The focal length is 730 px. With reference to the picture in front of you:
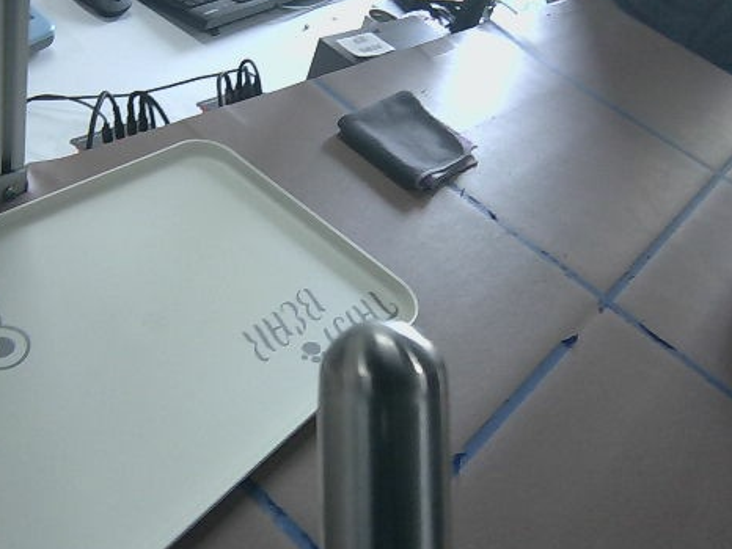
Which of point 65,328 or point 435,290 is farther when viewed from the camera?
point 435,290

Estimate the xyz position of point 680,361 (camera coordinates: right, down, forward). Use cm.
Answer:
(28.3, 7.8, 67.2)

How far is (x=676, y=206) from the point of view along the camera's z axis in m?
0.89

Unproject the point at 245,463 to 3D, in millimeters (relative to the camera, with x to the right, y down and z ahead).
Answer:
(-74, 117, 452)

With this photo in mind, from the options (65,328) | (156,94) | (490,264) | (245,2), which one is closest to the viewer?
(65,328)

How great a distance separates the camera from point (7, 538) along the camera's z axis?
1.240 feet

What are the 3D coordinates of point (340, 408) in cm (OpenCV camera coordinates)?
(-0.4, 2.0, 11.0)

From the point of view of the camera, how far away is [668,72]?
3.970 ft

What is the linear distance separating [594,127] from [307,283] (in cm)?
55.5

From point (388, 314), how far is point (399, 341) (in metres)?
0.48

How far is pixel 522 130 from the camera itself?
90.4 centimetres

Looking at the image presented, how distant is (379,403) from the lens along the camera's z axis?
108 millimetres

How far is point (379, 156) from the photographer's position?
2.429 feet

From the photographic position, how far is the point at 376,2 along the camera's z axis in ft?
4.24

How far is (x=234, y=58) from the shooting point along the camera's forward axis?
1010 millimetres

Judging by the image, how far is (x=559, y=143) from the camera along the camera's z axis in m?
0.91

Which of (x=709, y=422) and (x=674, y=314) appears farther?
(x=674, y=314)

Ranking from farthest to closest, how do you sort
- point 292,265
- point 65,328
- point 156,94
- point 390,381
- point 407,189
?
point 156,94
point 407,189
point 292,265
point 65,328
point 390,381

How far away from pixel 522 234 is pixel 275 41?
1.779 feet

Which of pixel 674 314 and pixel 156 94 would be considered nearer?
pixel 674 314

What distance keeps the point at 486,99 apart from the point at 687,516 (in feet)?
1.85

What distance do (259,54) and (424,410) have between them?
1.00 metres

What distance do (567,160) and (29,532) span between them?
0.71 metres
